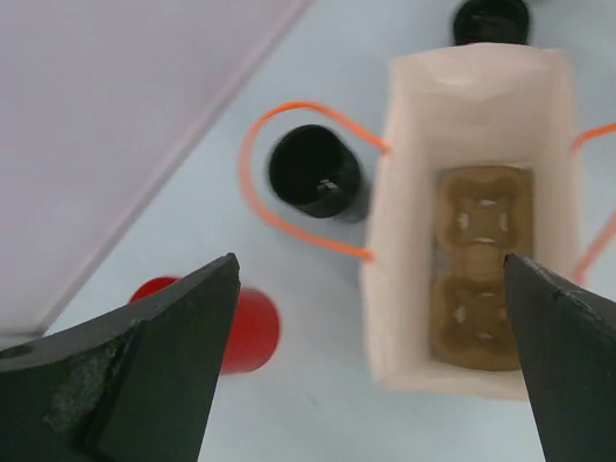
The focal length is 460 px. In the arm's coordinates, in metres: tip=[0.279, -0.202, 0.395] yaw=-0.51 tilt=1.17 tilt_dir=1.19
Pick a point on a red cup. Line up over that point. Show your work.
Red cup: pixel (255, 329)
Going straight down, the gripper lands at: (473, 310)
Offset right in the picture ~ -0.245 m
Offset up in the picture ~ -0.018 m
Picture right, in the arm's axes = (cos(yaw), sin(yaw)) = (cos(-0.51), sin(-0.51)) = (0.873, -0.488)
Picture up, in the arm's axes = (-sin(yaw), cos(yaw)) = (0.488, 0.873)
Move = offset right * picture right + offset up * picture up = -0.245 * (0.873, -0.488) + (-0.018) * (0.488, 0.873) = (-0.223, 0.104) m
Goal = tip + move = (0.279, -0.202) + (-0.223, 0.104) = (0.056, -0.098) m
Length of the move = sqrt((-0.223)**2 + 0.104**2) = 0.246 m
Lined up already (within 0.02 m)? 0.246 >= 0.02, so no
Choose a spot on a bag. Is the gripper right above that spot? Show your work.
Bag: pixel (478, 105)
Going straight down, the gripper lands at: (473, 310)
Offset right in the picture ~ 0.030 m
Offset up in the picture ~ 0.152 m
Picture right, in the arm's axes = (cos(yaw), sin(yaw)) = (cos(-0.51), sin(-0.51)) = (0.873, -0.488)
Picture up, in the arm's axes = (-sin(yaw), cos(yaw)) = (0.488, 0.873)
Move = offset right * picture right + offset up * picture up = 0.030 * (0.873, -0.488) + 0.152 * (0.488, 0.873) = (0.100, 0.118) m
Goal = tip + move = (0.279, -0.202) + (0.100, 0.118) = (0.379, -0.084) m
Length of the move = sqrt(0.100**2 + 0.118**2) = 0.155 m
Lined up (within 0.02 m)? 0.155 >= 0.02, so no
